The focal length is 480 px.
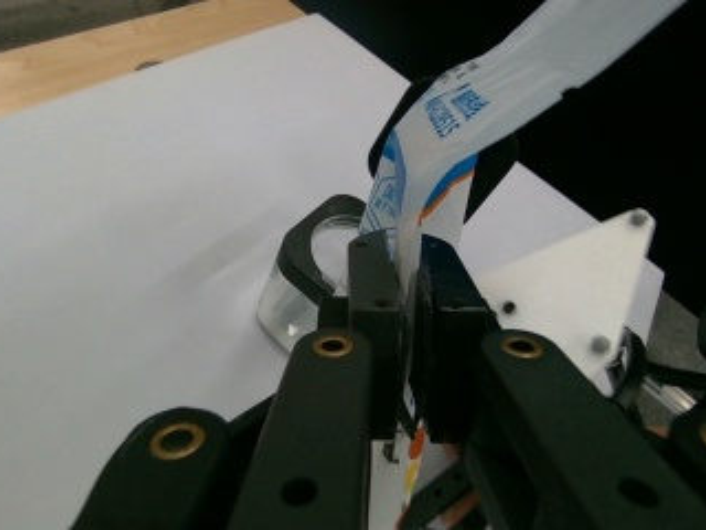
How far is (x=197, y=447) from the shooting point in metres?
0.06

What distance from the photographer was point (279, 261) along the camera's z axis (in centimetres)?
26.4

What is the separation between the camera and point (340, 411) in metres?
0.06

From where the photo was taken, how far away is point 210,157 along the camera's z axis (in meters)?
0.39

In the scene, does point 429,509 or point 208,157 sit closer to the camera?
point 429,509

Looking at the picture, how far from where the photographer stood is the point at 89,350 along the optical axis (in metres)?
0.27

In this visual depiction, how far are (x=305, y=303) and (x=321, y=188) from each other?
0.560 feet

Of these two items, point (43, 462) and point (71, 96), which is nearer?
point (43, 462)

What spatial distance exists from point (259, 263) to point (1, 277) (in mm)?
155

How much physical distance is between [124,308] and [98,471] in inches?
3.74

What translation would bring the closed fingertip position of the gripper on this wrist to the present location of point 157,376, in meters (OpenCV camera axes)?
(-0.122, 0.063, 0.165)

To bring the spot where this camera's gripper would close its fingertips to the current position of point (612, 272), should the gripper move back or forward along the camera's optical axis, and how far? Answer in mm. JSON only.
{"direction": "forward", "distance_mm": 55}

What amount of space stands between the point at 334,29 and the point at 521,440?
0.61m

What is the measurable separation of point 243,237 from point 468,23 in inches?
20.47

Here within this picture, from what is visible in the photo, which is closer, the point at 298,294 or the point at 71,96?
the point at 298,294

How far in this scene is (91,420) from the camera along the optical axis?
251 millimetres

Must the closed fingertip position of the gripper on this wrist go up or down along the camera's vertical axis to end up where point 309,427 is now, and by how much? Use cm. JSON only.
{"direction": "down", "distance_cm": 1.8}

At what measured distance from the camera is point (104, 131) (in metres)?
0.37

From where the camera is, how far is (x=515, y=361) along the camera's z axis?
0.07 m

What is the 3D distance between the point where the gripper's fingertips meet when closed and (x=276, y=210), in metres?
0.28

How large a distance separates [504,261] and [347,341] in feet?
1.29

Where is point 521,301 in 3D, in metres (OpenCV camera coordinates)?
(0.060, 0.013, 0.171)

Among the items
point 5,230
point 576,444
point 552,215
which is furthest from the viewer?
point 552,215

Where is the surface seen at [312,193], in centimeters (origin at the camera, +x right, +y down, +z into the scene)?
(-3.5, -6.1, 40.7)

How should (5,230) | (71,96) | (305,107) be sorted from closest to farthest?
(5,230) < (71,96) < (305,107)

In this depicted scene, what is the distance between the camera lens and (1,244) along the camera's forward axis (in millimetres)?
288

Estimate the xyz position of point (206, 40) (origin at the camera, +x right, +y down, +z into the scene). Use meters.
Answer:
(-0.157, -0.240, 0.510)
